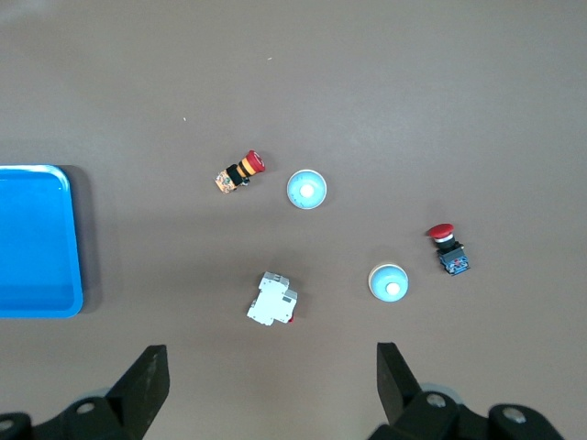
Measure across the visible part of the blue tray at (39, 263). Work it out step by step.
Physical size: about 26.5 cm
Edge pixels: (41, 165), (41, 317)
Size in pixels = 317 - 165 = 152 px
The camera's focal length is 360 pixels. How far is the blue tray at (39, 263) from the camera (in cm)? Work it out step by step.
Depth = focal length * physical size / size in pixels = 360 * 26.5 / 152 = 62.8 cm
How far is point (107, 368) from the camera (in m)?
0.65
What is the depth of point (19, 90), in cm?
58.3
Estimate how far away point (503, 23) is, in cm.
52.4
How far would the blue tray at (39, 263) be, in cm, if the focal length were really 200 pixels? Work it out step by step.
Depth = focal length * physical size / size in pixels = 200 * 26.5 / 152 = 34.9 cm
